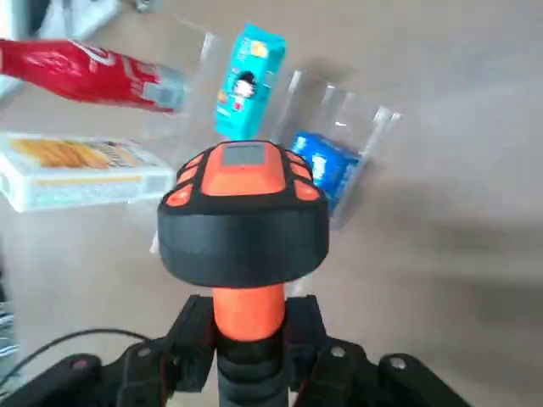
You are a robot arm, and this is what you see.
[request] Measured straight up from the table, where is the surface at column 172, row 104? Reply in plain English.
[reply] It's 0.164 m up.
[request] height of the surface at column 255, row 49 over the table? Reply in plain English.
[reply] It's 0.127 m up.
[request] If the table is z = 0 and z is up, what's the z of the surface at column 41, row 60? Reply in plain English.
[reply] Its height is 0.286 m.
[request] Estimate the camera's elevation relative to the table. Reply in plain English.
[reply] The camera is at 0.402 m.
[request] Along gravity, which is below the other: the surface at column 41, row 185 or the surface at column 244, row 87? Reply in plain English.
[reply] It's the surface at column 244, row 87.
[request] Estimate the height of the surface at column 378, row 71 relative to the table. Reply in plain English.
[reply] Its height is 0.000 m.
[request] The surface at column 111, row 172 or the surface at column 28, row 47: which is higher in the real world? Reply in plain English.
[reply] The surface at column 28, row 47 is higher.
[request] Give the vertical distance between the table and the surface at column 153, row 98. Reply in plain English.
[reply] It's 0.189 m up.
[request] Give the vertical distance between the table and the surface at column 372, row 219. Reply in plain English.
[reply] It's 0.000 m up.
